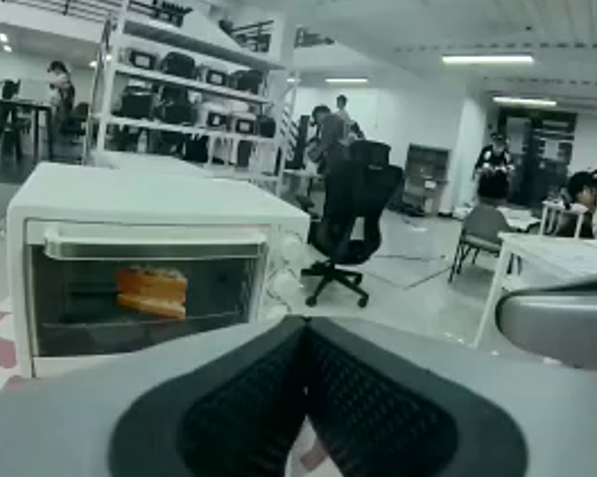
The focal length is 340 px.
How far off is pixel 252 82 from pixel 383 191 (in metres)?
1.937

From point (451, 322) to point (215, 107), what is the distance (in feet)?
8.852

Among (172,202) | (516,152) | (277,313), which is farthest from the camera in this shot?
(516,152)

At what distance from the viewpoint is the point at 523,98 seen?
449.7 centimetres

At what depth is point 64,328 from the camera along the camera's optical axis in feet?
1.393

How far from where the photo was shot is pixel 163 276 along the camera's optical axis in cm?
49.9

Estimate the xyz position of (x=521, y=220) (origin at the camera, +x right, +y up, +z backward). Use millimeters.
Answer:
(2007, 81, -2801)

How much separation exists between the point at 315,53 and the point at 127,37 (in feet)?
9.873

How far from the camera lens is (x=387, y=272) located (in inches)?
123.39

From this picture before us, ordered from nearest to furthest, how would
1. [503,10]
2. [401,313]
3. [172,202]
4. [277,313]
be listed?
[172,202] → [277,313] → [401,313] → [503,10]

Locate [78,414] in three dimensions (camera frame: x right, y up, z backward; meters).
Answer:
(-0.038, -0.033, -0.055)

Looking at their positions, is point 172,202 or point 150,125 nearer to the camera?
point 172,202

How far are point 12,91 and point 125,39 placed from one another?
1672mm

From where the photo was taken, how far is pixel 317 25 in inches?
147.49

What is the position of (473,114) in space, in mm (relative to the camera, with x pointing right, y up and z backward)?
(2757, 1829, -4706)

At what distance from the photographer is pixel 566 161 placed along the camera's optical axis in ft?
14.871

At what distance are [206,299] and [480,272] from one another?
359.1 centimetres

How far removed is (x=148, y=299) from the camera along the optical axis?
506 mm

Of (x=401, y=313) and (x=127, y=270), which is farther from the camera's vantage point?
(x=401, y=313)

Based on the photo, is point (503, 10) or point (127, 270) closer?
point (127, 270)

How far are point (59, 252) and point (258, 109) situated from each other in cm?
345.2

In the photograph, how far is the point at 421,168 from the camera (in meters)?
4.977

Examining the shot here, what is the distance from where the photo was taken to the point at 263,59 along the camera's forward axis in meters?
3.138
